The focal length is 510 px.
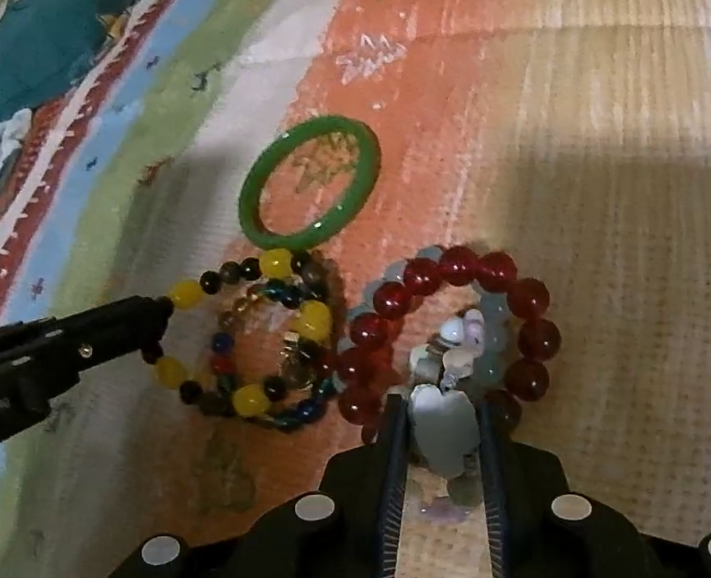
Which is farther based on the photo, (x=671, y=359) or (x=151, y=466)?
(x=151, y=466)

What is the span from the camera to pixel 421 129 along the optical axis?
0.213 m

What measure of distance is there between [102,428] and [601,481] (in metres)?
0.235

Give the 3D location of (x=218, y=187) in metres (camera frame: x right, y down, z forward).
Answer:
(-0.076, -0.054, 0.267)

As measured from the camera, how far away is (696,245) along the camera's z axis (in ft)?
0.440

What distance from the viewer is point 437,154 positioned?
0.664 ft

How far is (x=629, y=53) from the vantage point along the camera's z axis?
0.174 metres

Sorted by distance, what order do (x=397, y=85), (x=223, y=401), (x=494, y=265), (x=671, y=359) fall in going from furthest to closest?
(x=397, y=85) > (x=223, y=401) > (x=494, y=265) > (x=671, y=359)

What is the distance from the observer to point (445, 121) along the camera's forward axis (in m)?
0.208

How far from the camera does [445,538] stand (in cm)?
14.0

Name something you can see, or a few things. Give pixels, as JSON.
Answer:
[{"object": "red bead bracelet", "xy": [459, 266]}]

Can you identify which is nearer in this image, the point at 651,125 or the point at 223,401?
the point at 651,125

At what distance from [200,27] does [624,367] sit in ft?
1.410

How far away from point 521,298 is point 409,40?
16.5cm

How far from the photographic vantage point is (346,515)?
80 mm

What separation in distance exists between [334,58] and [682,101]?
186 millimetres

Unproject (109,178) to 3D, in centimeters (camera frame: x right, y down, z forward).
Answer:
(-19.4, -8.4, 35.3)

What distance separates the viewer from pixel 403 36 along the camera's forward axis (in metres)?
0.247
